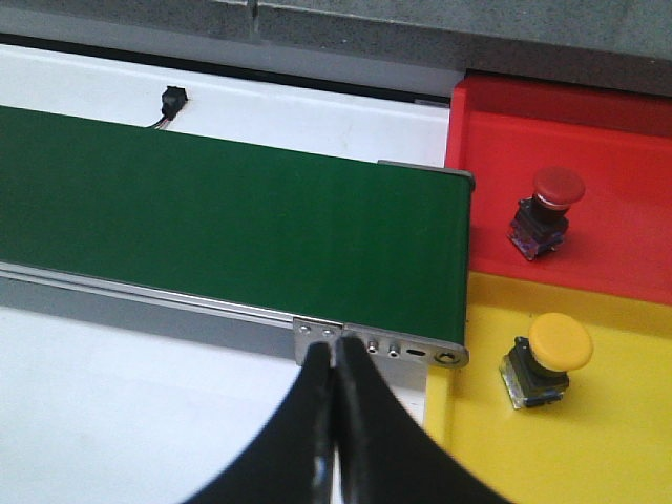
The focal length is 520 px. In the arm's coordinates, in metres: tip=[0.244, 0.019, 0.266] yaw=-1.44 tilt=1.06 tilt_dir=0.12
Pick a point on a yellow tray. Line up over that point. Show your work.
Yellow tray: pixel (599, 445)
Going straight down, the gripper lands: below the picture
Offset right in the picture ~ 0.175 m
Offset up in the picture ~ 0.068 m
Picture right, in the arm's axes = (cos(yaw), sin(yaw)) = (cos(-1.44), sin(-1.44)) = (0.130, -0.991)
Picture up, in the arm's axes = (-sin(yaw), cos(yaw)) = (0.991, 0.130)
Move = offset right * picture right + offset up * picture up = 0.175 * (0.130, -0.991) + 0.068 * (0.991, 0.130) = (0.090, -0.165) m
Target = tip + move = (0.244, 0.019) + (0.090, -0.165) = (0.334, -0.146) m
Distance to move = sqrt(0.090**2 + (-0.165)**2) = 0.188 m
Lined up already (within 0.02 m)? 0.188 >= 0.02, so no
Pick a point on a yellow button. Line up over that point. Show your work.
Yellow button: pixel (561, 343)
Going straight down, the gripper lands: below the picture
Offset right in the picture ~ 0.135 m
Offset up in the picture ~ 0.103 m
Picture right, in the arm's axes = (cos(yaw), sin(yaw)) = (cos(-1.44), sin(-1.44)) = (0.130, -0.991)
Picture up, in the arm's axes = (-sin(yaw), cos(yaw)) = (0.991, 0.130)
Move = offset right * picture right + offset up * picture up = 0.135 * (0.130, -0.991) + 0.103 * (0.991, 0.130) = (0.120, -0.120) m
Target = tip + move = (0.244, 0.019) + (0.120, -0.120) = (0.364, -0.101) m
Distance to move = sqrt(0.120**2 + (-0.120)**2) = 0.170 m
Lined up already (within 0.02 m)? 0.170 >= 0.02, so no
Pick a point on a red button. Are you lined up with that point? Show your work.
Red button: pixel (561, 188)
Going straight down, the gripper lands: below the picture
Offset right in the picture ~ 0.169 m
Offset up in the picture ~ 0.229 m
Picture right, in the arm's axes = (cos(yaw), sin(yaw)) = (cos(-1.44), sin(-1.44)) = (0.130, -0.991)
Picture up, in the arm's axes = (-sin(yaw), cos(yaw)) = (0.991, 0.130)
Move = offset right * picture right + offset up * picture up = 0.169 * (0.130, -0.991) + 0.229 * (0.991, 0.130) = (0.249, -0.138) m
Target = tip + move = (0.244, 0.019) + (0.249, -0.138) = (0.493, -0.119) m
Distance to move = sqrt(0.249**2 + (-0.138)**2) = 0.285 m
Lined up (within 0.02 m)? 0.285 >= 0.02, so no
